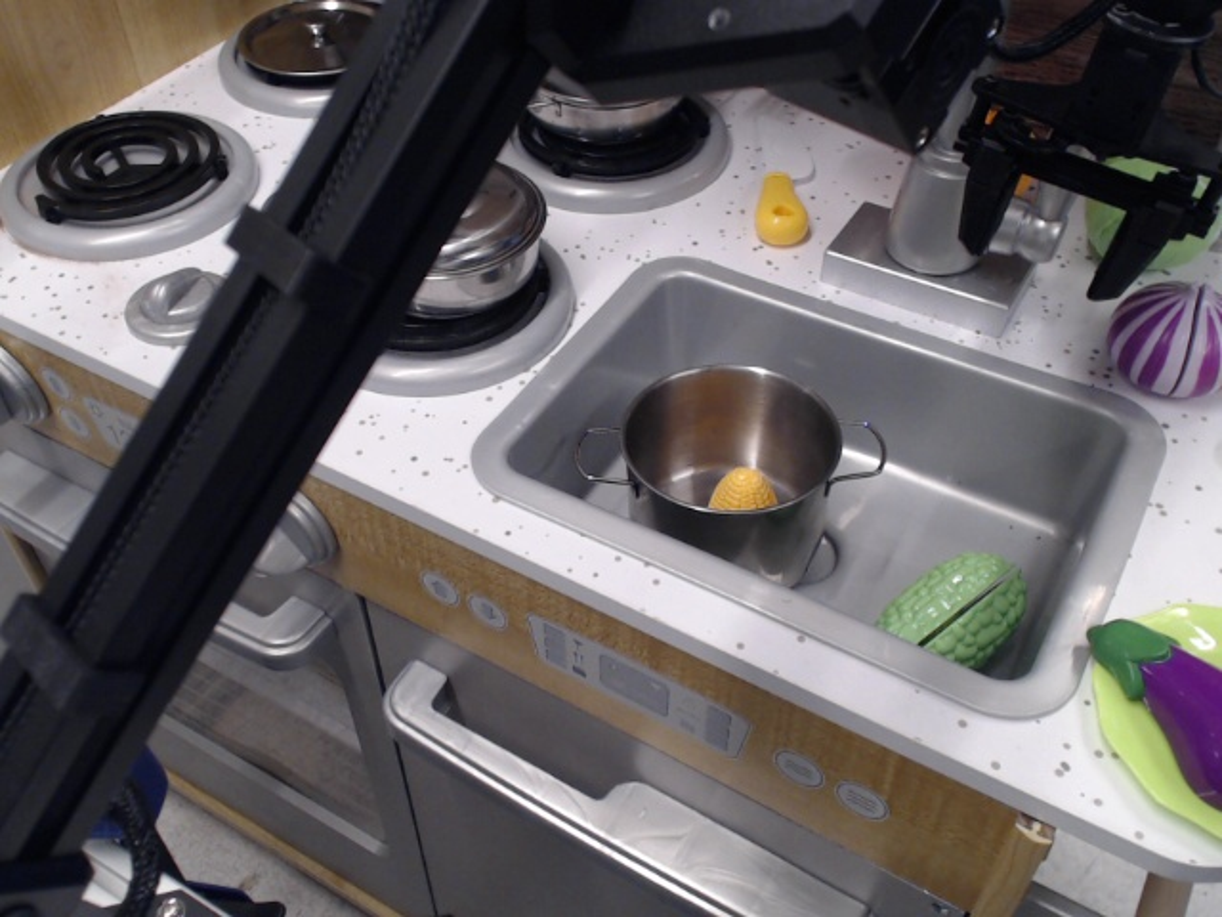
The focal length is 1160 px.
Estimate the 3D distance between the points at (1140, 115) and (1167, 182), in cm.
3.2
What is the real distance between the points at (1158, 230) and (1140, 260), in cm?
1.5
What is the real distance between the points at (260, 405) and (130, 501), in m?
0.028
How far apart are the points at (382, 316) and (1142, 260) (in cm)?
36.6
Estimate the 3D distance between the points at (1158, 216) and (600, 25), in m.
0.330
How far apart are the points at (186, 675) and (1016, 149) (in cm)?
38.2
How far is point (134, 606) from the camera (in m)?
0.182
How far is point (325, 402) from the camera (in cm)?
19.0
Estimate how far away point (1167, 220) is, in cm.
44.0
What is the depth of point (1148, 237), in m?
0.448
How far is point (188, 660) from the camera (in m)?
0.197
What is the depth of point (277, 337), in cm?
17.9
